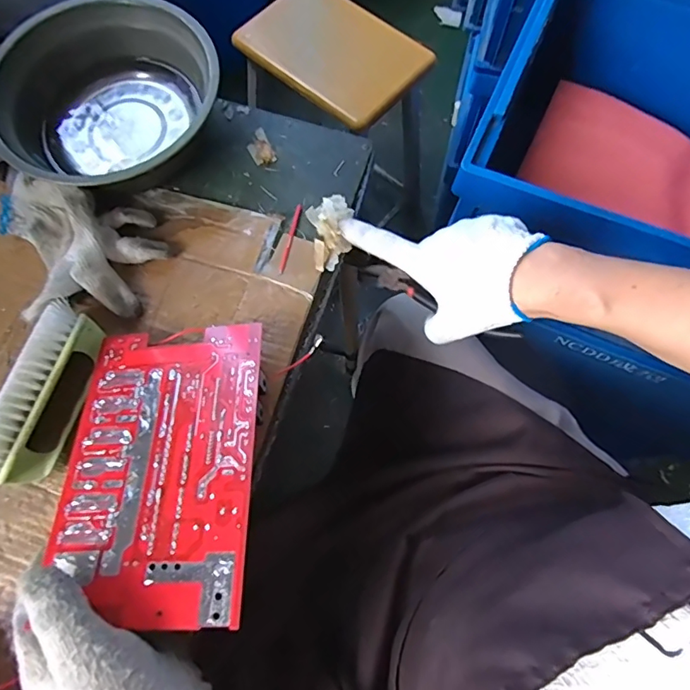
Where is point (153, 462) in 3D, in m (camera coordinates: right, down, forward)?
(-0.127, 0.077, 0.329)

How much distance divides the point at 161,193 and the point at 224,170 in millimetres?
59

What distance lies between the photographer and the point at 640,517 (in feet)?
0.85

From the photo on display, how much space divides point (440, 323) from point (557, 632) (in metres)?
0.24

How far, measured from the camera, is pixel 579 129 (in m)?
0.65

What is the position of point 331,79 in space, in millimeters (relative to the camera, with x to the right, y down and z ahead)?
(-23, -439, 833)

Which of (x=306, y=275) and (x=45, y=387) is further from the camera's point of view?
(x=306, y=275)

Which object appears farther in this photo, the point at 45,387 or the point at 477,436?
the point at 477,436

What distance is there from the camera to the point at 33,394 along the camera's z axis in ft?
1.14

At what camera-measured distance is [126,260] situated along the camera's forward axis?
40.9 cm

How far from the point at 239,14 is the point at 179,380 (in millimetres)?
1099

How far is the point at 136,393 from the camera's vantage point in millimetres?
358

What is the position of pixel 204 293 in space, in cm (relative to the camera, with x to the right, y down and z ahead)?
(-11.7, -4.3, 41.6)

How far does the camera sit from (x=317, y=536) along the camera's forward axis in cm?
52.1

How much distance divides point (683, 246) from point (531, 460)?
0.24 m

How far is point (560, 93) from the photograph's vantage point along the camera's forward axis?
66.7cm

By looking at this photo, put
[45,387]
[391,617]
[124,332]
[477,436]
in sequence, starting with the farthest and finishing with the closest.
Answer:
[477,436] > [391,617] > [124,332] > [45,387]

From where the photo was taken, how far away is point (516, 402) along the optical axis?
0.56 meters

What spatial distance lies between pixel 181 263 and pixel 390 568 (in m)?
0.35

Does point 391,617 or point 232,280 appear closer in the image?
point 232,280

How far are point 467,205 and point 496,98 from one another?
105mm

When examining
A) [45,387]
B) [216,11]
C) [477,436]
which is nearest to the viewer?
[45,387]

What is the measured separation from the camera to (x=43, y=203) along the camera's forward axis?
16.37 inches
